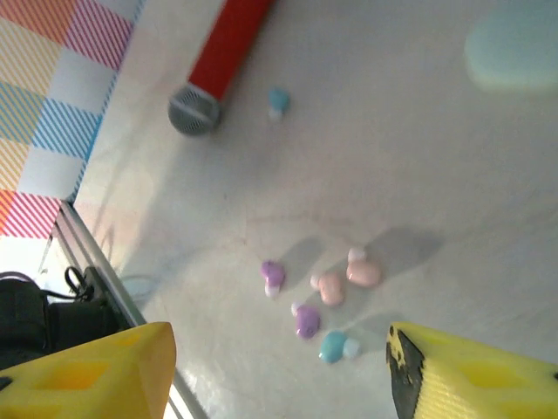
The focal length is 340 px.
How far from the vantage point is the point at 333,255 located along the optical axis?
244 millimetres

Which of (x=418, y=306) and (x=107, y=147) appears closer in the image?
(x=418, y=306)

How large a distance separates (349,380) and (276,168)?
17.0 cm

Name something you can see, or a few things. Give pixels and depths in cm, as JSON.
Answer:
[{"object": "stray blue bud", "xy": [277, 99], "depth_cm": 29.2}, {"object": "mint case", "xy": [514, 52], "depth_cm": 16.8}]

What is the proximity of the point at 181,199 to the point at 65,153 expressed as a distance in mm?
377

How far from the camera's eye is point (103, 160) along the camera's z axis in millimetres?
551

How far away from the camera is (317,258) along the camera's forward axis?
9.92 inches

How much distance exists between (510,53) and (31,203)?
72.1 centimetres

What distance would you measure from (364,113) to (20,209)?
640mm

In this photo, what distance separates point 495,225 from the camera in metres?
0.181

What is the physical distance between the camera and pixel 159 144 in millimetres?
435

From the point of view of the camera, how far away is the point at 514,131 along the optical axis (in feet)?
0.599

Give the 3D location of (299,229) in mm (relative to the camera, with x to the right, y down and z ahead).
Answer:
(19, 14, 267)

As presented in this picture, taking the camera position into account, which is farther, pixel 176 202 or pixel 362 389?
pixel 176 202

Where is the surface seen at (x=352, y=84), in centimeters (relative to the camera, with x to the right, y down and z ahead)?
(5.8, -9.5, 25.7)

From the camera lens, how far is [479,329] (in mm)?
178

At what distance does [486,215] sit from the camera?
0.185 m

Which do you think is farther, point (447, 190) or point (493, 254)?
point (447, 190)
